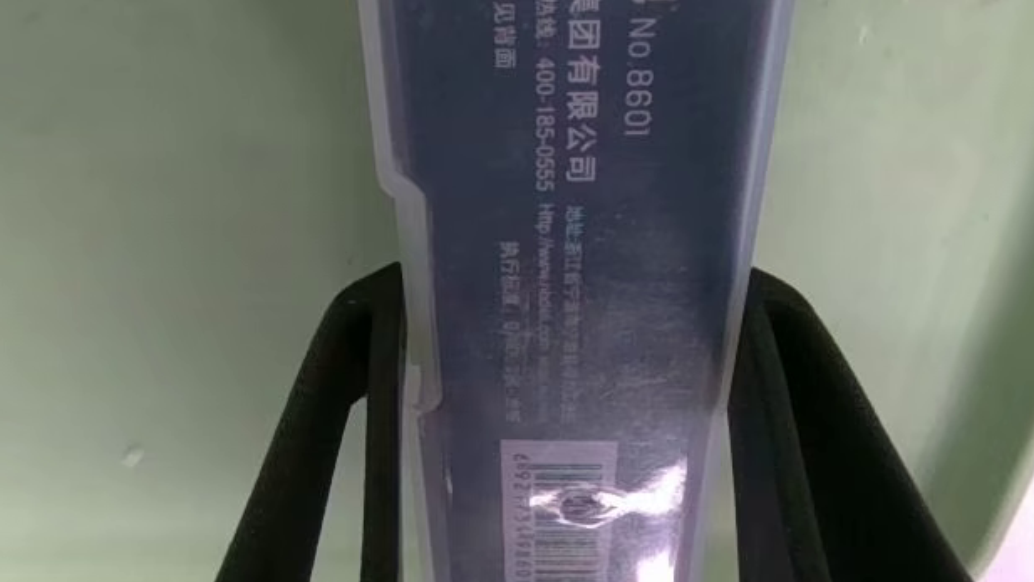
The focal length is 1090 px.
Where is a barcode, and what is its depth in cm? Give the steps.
Pixel: (560, 473)
Edge pixels: (503, 530), (607, 530)
Size in pixels = 607 - 503 = 104 px
Actual size ≈ 1.2 cm
Depth = focal length * actual size / size in pixels = 1090 * 1.2 / 104 = 12.6 cm
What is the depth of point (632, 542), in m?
0.12
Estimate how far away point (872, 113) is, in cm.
12.2
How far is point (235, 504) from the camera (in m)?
0.17
